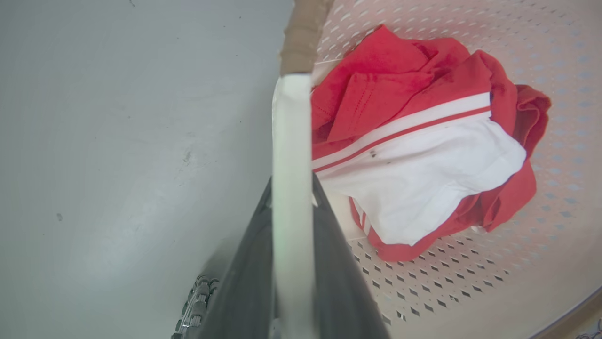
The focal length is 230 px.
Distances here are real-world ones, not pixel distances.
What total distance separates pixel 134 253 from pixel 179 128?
249mm

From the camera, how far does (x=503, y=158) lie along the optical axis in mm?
181

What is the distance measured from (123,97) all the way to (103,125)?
61 millimetres

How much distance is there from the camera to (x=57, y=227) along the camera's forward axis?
399 mm

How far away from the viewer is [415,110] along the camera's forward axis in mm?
185

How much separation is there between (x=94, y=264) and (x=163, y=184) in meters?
0.203

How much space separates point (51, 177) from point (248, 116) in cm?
36.6

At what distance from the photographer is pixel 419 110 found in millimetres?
184

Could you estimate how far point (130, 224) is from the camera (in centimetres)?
41.5

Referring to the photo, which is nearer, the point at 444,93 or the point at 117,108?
the point at 444,93

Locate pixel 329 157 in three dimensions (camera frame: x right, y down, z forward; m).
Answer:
(0.029, -0.004, 0.220)

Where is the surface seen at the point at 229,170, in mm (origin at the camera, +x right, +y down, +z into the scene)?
(-134, 15, 442)

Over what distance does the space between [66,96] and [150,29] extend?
18.4cm

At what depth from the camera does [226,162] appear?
0.437 meters

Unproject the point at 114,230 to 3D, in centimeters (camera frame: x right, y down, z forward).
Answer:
(-34.1, 12.7, 41.3)

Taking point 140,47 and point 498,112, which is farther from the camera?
point 140,47

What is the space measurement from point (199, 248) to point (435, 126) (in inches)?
17.62

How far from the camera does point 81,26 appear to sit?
360 millimetres

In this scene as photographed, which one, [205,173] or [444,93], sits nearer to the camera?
[444,93]

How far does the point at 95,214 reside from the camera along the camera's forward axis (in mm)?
408

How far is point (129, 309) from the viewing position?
432 millimetres
